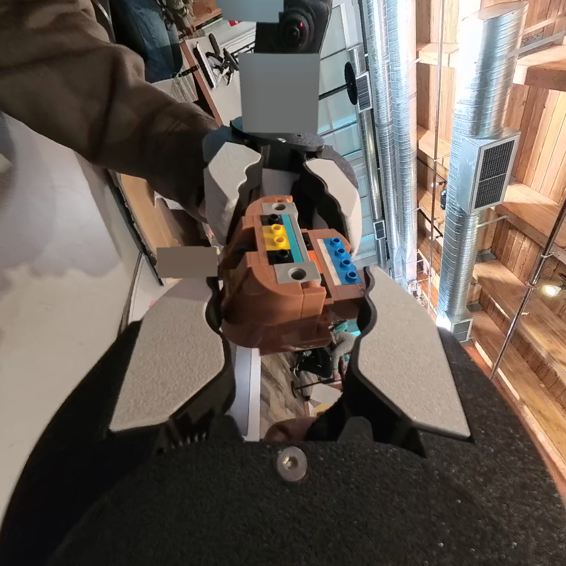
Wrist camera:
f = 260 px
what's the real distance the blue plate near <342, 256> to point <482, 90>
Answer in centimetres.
Approx. 286.3 centimetres
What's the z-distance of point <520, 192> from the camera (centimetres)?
Approx. 280.1 centimetres
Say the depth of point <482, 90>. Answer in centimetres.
Approx. 199.3 centimetres
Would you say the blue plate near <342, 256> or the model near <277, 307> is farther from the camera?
The blue plate
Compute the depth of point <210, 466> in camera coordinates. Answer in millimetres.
Approx. 50 millimetres
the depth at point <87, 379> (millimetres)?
Approx. 71 millimetres
